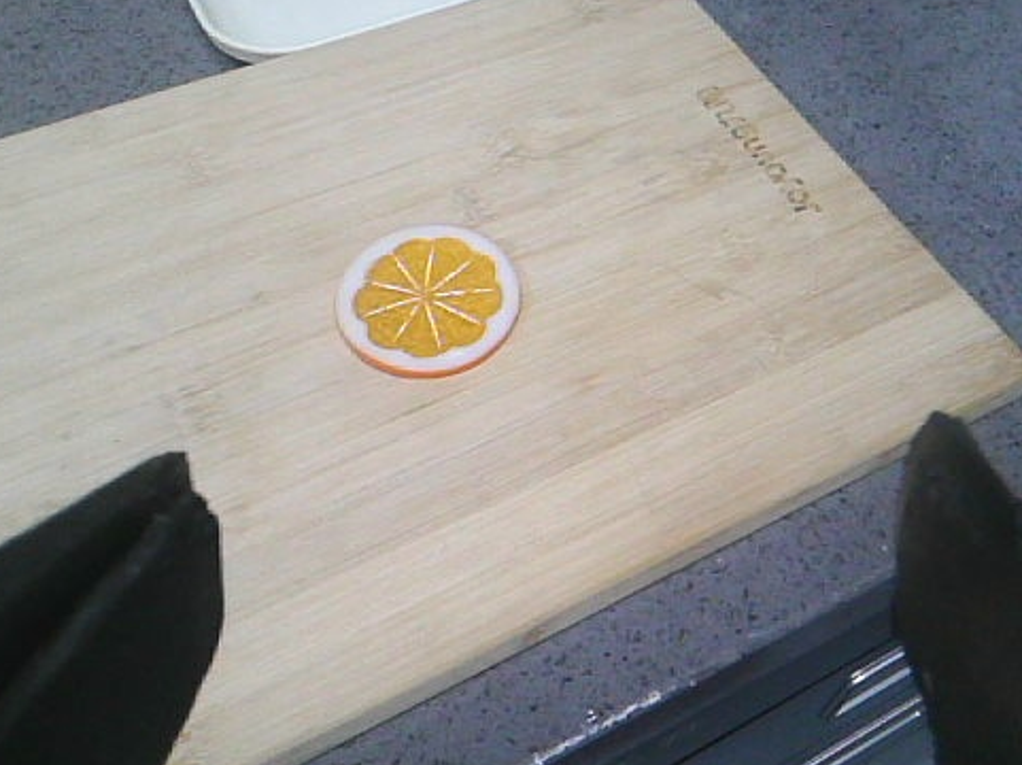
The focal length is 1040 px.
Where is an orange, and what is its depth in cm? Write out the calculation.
Position in the image: (428, 298)
Opposite edges: (336, 300), (519, 300)
Size in the image = 519 − 336 = 183 px
True size ≈ 5.7 cm
Depth = focal length × true size / size in the image = 1040 × 5.7 / 183 = 32.4 cm
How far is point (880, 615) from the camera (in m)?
0.311
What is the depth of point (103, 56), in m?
0.416
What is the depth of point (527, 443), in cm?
30.3
